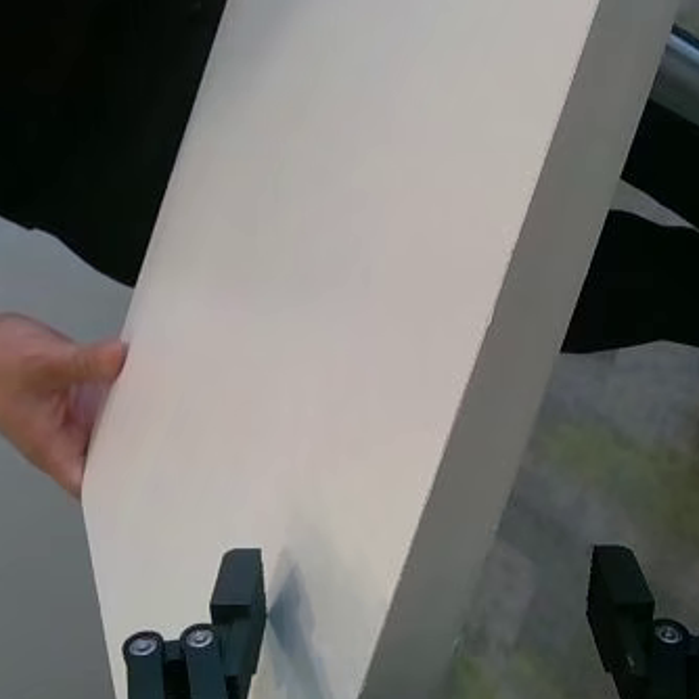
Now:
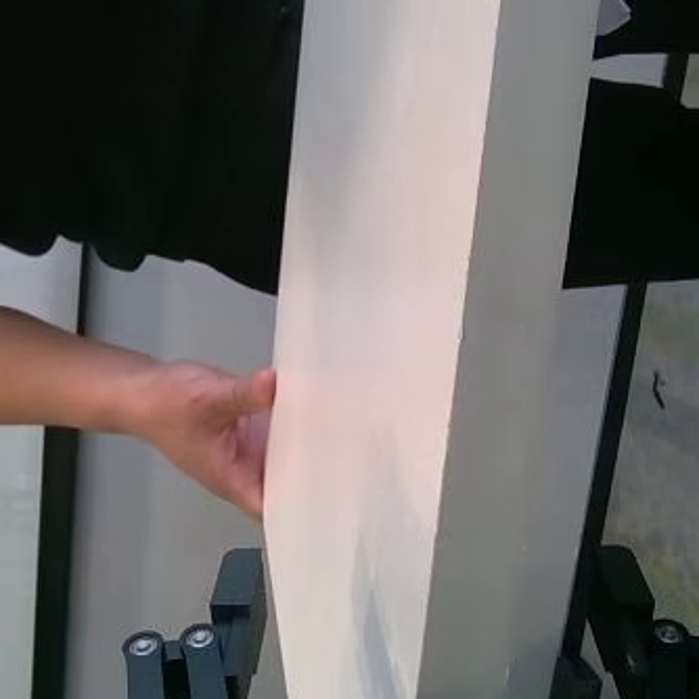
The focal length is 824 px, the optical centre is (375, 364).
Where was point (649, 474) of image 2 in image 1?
hidden
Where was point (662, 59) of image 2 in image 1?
hidden
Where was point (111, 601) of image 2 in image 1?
out of view
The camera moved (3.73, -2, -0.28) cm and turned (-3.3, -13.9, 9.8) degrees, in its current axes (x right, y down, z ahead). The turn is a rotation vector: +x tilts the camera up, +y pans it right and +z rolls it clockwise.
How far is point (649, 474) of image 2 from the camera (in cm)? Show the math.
In image 1: hidden, so can't triangulate
Estimated depth: about 146.4 cm
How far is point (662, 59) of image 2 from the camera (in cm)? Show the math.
In image 1: hidden, so can't triangulate
Estimated depth: about 147.6 cm
